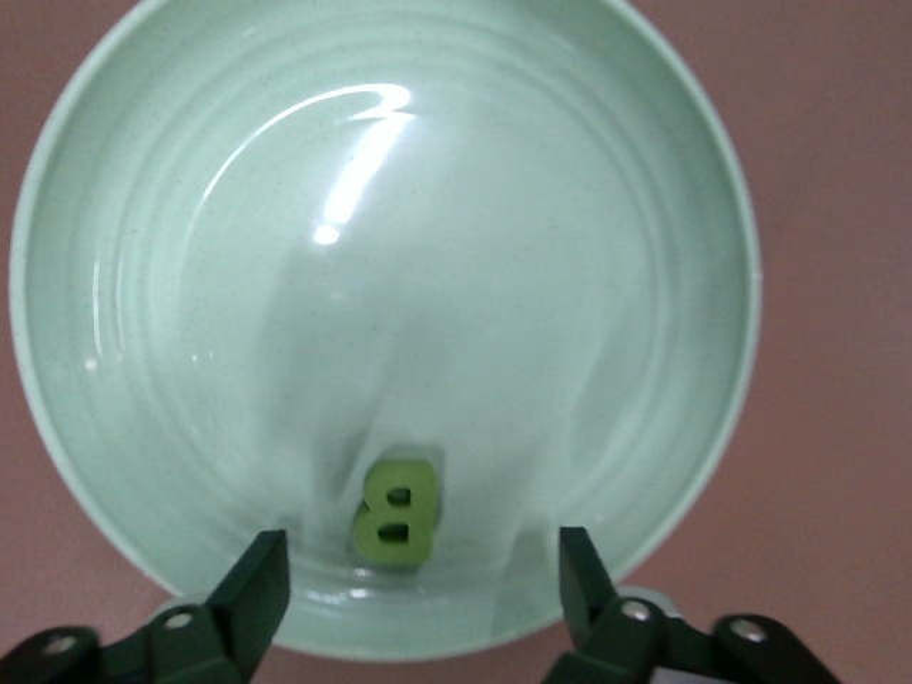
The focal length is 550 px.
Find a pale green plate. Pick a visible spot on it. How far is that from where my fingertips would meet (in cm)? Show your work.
Where the fingertips would meet: at (422, 545), depth ~ 16.4 cm
Pale green plate: at (171, 285), depth ~ 15.7 cm
Ahead = object depth - fingertip depth = 15.7 - 16.4 = -0.7 cm
Right of the fingertips ~ -7.2 cm
Down from the fingertips ~ -7.7 cm
Distance = sqrt(ahead**2 + right**2 + down**2) = sqrt((-0.7)**2 + (-7.2)**2 + (-7.7)**2) = 10.6 cm
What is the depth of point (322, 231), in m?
0.162
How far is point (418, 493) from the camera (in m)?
0.171
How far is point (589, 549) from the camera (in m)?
0.135
